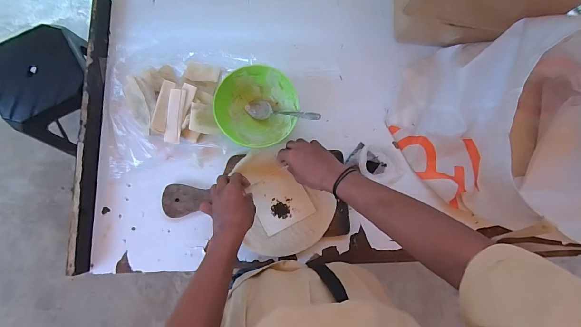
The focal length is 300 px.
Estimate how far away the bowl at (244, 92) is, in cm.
57.9
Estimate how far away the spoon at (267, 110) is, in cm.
58.1
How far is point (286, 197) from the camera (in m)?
0.569
